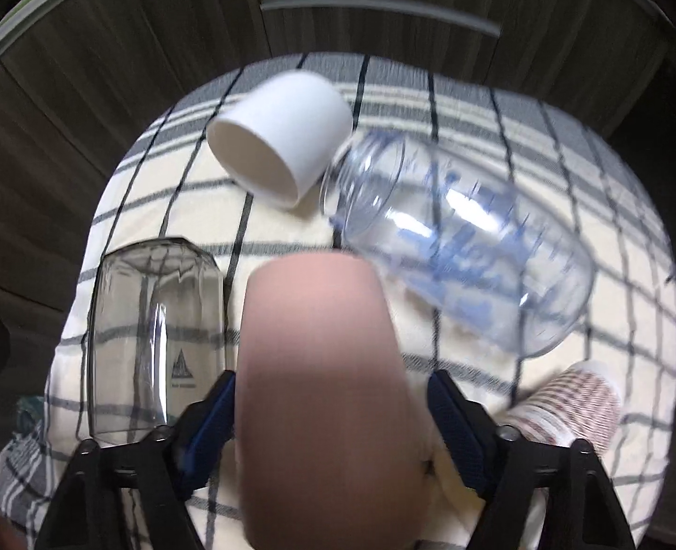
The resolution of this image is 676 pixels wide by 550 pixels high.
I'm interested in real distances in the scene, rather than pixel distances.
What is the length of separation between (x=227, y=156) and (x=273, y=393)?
13.3 centimetres

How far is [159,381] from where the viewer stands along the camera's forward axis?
139mm

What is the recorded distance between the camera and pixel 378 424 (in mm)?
78

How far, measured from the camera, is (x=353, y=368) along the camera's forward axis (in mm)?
85

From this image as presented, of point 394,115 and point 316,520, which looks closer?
point 316,520

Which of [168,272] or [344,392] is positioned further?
[168,272]

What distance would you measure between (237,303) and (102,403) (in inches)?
4.99

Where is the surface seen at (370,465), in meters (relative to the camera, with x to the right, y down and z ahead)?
(0.010, 0.054, 0.070)

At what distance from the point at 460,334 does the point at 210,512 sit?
178 millimetres

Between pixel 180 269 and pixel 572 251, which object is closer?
pixel 572 251

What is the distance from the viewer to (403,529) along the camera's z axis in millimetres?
62

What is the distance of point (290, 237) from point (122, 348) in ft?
0.440

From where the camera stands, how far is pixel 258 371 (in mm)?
89

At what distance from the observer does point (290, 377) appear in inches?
3.28

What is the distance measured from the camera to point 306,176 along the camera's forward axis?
140 millimetres

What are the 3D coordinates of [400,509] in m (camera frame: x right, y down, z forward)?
(0.019, 0.070, 0.065)

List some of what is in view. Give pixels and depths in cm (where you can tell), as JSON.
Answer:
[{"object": "cloth", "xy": [613, 200]}, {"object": "pink cup", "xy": [326, 398], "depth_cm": 7.9}, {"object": "striped paper cup", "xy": [570, 403], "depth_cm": 8.8}]

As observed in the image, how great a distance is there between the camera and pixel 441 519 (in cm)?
10.9
